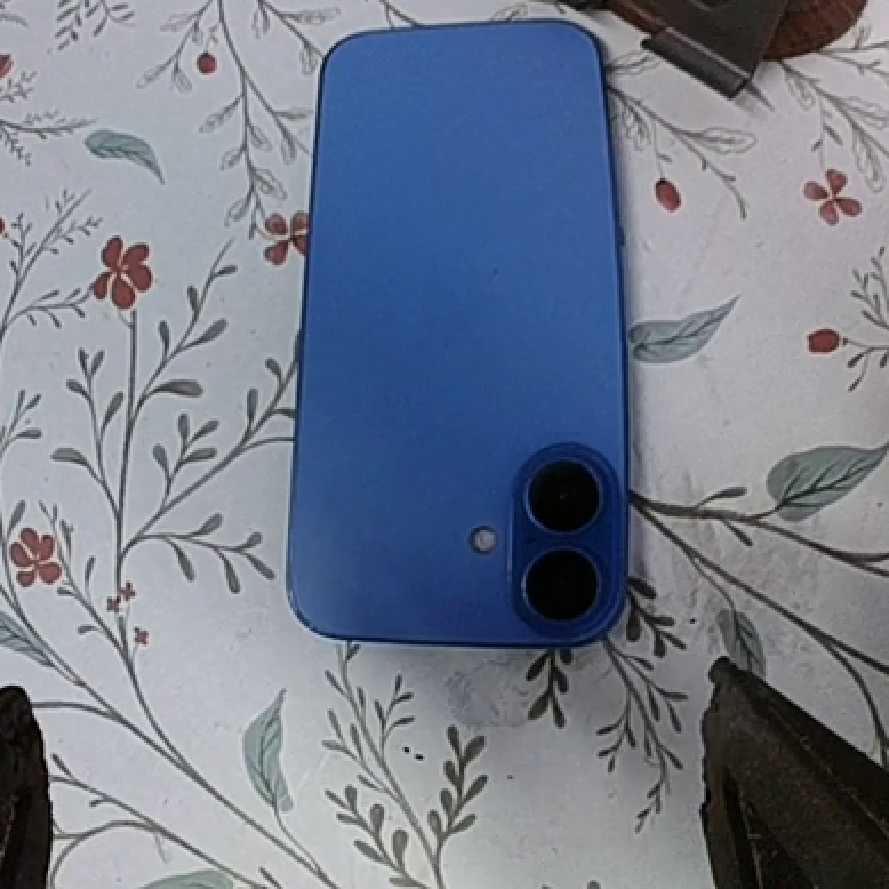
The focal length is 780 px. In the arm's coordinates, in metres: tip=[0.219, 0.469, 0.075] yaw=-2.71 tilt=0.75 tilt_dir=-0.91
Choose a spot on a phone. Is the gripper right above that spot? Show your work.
Phone: at (460, 494)
Where the gripper would land: (438, 667)
Gap right in the picture ≈ 0.007 m
Gap up in the picture ≈ 0.036 m
Picture right, in the arm's axes = (cos(yaw), sin(yaw)) = (cos(-2.71), sin(-2.71)) = (-0.908, -0.418)
Picture up, in the arm's axes = (-sin(yaw), cos(yaw)) = (0.418, -0.908)
Move = gap right × picture right + gap up × picture up = 0.007 × (-0.908, -0.418) + 0.036 × (0.418, -0.908) = (0.009, -0.036) m
Goal = tip + move = (0.219, 0.469) + (0.009, -0.036) = (0.228, 0.433) m
Length of the move = √(0.009² + (-0.036)²) = 0.037 m
Lined up (within 0.02 m)? 0.037 ≥ 0.02, so no
